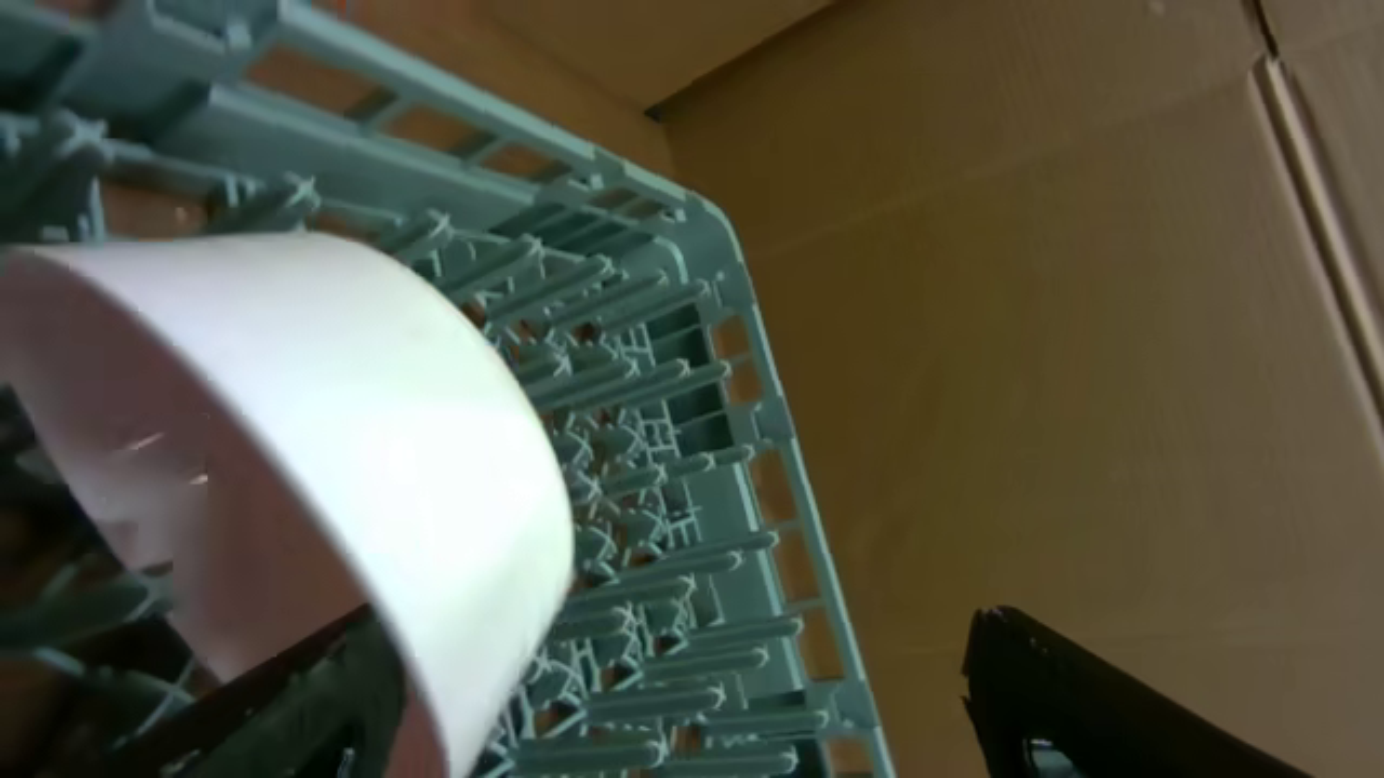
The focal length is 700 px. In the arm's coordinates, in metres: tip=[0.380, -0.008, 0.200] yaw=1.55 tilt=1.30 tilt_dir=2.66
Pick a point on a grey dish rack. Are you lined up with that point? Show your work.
Grey dish rack: at (680, 701)
Spot straight below the gripper: (507, 672)
Error right in the picture ≈ 0.206 m
Error up in the picture ≈ 0.040 m (measured in the arm's xy plane; from this camera angle, the point appears below the landing spot)
Picture right, in the arm's axes = (cos(yaw), sin(yaw)) = (cos(1.55), sin(1.55)) = (0.021, 1.000)
Picture up, in the arm's axes = (-sin(yaw), cos(yaw)) = (-1.000, 0.021)
Move = error right × picture right + error up × picture up = 0.206 × (0.021, 1.000) + 0.040 × (-1.000, 0.021) = (-0.036, 0.207) m
Goal = tip + move = (0.380, -0.008) + (-0.036, 0.207) = (0.344, 0.199) m
Distance to move = √((-0.036)² + 0.207²) = 0.210 m
Lined up (within 0.02 m)? 0.210 ≥ 0.02, so no
